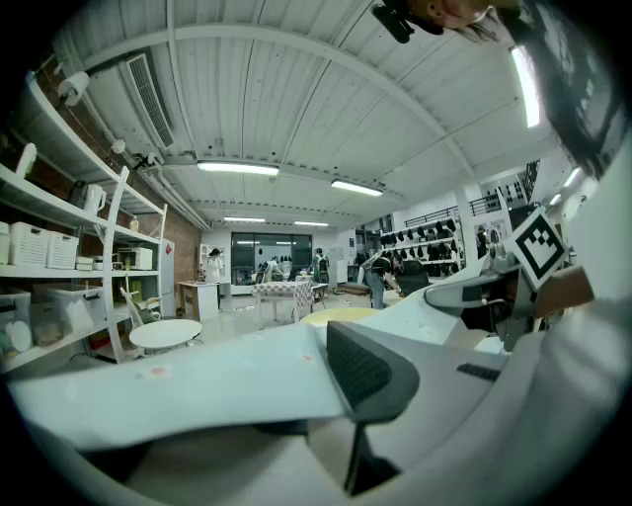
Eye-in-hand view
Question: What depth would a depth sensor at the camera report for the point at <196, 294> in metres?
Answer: 2.47

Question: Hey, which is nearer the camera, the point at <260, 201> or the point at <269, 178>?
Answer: point at <269, 178>

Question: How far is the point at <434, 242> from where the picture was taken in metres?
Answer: 2.64

